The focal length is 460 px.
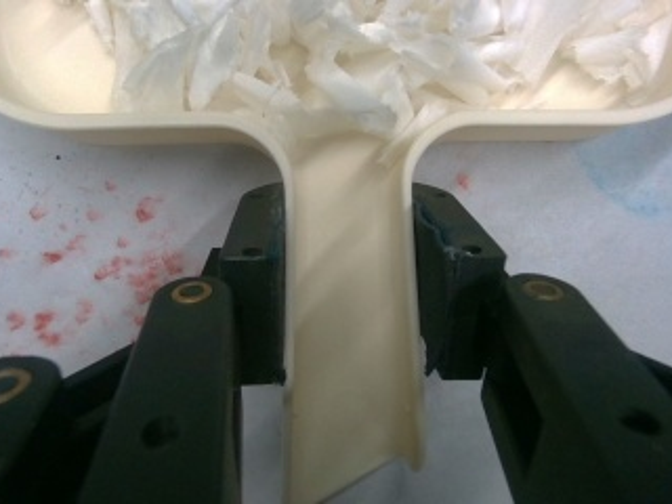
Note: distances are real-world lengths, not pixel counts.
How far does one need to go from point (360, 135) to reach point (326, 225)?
0.02 metres

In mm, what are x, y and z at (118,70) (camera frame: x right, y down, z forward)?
(-48, -40, 99)

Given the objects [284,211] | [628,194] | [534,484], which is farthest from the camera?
[628,194]

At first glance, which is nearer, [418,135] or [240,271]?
[240,271]

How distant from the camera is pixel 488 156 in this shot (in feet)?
0.37

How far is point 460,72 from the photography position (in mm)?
99

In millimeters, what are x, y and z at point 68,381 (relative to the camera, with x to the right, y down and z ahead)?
(-37, 18, 62)

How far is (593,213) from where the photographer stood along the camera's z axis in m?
0.11

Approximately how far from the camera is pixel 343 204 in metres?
0.10

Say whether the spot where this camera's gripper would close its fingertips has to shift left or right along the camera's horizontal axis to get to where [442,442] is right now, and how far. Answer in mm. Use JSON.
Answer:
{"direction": "right", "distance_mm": 24}

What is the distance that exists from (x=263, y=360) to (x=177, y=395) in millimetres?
26

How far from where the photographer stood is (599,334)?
0.06 meters

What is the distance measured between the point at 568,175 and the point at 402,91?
4.8cm

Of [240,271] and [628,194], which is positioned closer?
[240,271]

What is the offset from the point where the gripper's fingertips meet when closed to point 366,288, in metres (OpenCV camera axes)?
(0.006, 0.013, -0.007)

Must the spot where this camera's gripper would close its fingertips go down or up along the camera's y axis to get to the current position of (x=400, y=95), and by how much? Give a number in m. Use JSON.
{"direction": "up", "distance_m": 0.029}

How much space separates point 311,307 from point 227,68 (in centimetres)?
5.4

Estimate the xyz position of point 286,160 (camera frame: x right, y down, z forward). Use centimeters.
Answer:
(-1.0, -1.9, 9.3)

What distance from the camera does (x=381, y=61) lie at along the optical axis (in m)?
0.10

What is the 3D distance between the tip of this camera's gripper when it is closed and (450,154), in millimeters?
32

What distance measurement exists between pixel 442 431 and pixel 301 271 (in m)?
0.05

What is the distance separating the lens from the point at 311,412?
0.10m

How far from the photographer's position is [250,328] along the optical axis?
7.6cm

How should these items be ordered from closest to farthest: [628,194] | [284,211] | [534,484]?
[534,484]
[284,211]
[628,194]

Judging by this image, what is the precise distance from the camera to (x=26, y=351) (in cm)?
10.5

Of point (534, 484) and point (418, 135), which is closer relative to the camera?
point (534, 484)

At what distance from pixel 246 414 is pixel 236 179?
0.178 ft
